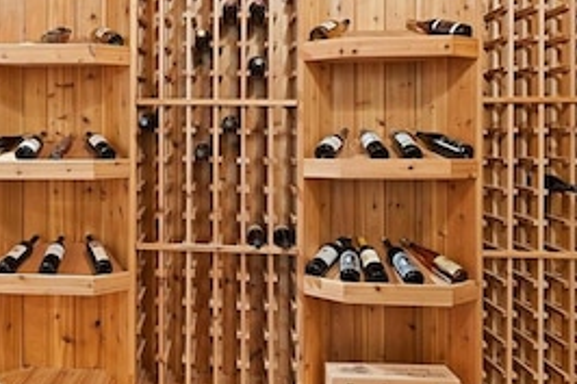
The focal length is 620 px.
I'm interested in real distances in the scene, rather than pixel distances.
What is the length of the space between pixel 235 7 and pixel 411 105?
869 millimetres

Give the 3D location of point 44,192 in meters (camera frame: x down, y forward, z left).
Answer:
(0.00, 2.70, 1.13)

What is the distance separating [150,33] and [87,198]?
2.64 ft

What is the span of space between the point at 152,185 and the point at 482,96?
1429 mm

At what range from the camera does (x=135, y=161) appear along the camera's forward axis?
254cm

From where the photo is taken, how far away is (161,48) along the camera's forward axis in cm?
254

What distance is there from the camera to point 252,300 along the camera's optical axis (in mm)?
2841

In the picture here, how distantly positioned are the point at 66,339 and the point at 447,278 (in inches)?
66.9

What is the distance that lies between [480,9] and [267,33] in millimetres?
854

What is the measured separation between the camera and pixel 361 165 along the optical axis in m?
2.52

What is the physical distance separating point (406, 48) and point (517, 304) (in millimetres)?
1232

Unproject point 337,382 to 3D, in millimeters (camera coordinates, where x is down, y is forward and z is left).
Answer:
(749, 2604, -167)

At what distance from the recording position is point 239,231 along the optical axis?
272cm

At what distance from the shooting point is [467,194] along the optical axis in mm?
2731

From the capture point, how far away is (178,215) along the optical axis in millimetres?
2762

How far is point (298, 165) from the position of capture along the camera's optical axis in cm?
263

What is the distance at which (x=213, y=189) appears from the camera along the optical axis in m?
2.66

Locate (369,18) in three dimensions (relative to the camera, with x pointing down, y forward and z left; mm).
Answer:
(-764, 2774, -335)
